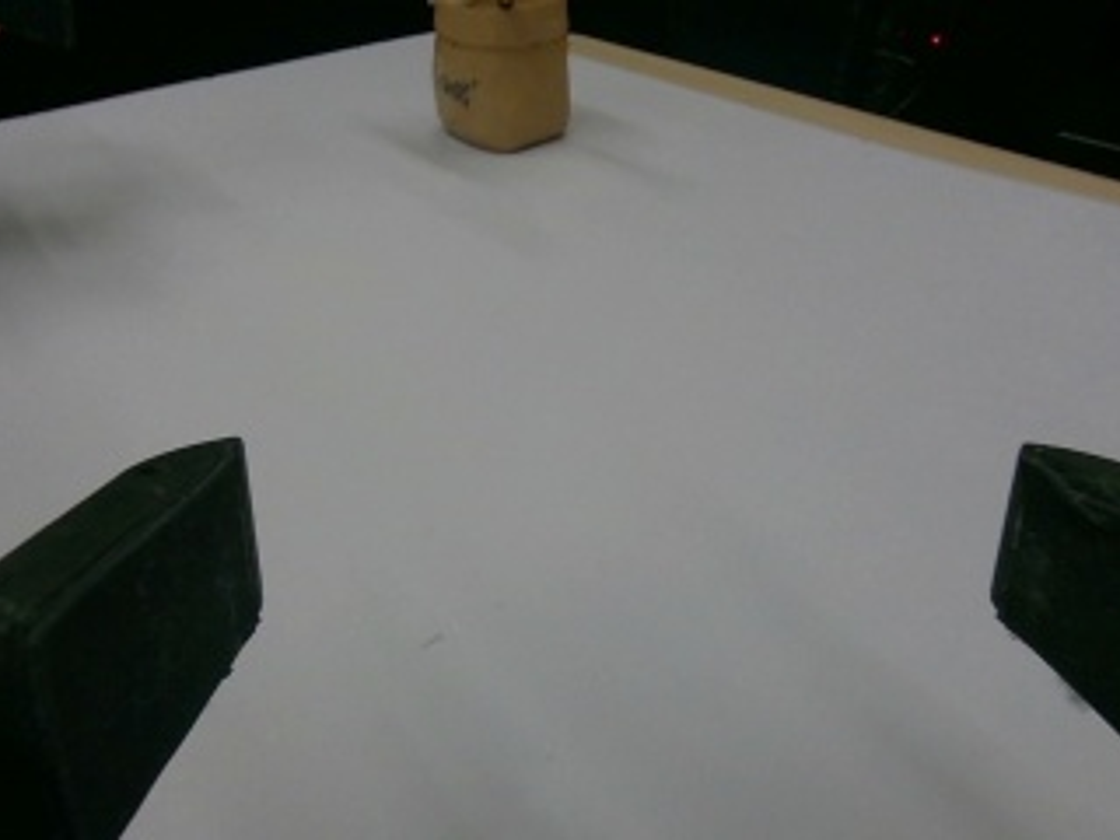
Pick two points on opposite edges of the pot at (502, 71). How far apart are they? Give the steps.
Real span: about 7.6 cm
Opposite edges: (435, 77), (568, 77)
Span in the image = 568 - 435 = 133 px
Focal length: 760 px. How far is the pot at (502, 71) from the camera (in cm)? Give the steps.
Distance from the camera = focal length * real span / span in the image = 760 * 7.6 / 133 = 43.4 cm
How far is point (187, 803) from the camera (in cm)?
15.9
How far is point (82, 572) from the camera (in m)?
0.061
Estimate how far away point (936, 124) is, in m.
1.811
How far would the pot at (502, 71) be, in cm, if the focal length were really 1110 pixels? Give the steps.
Distance from the camera = focal length * real span / span in the image = 1110 * 7.6 / 133 = 63.4 cm
